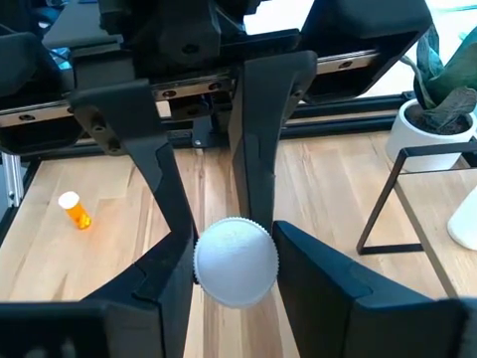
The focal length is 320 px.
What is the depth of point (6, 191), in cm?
58.0
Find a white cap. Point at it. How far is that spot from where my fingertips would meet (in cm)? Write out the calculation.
Where the fingertips would meet: pixel (238, 234), depth ≈ 10.9 cm
White cap: pixel (235, 250), depth ≈ 9.6 cm
Forward = object depth − fingertip depth = 9.6 − 10.9 = -1.3 cm
Right of the fingertips ≈ -0.2 cm
Down from the fingertips ≈ 0.2 cm
Straight-line distance = √(forward² + right² + down²) = √((-1.3)² + (-0.2)² + 0.2²) = 1.3 cm
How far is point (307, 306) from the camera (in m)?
0.077
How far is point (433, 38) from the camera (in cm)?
41.0
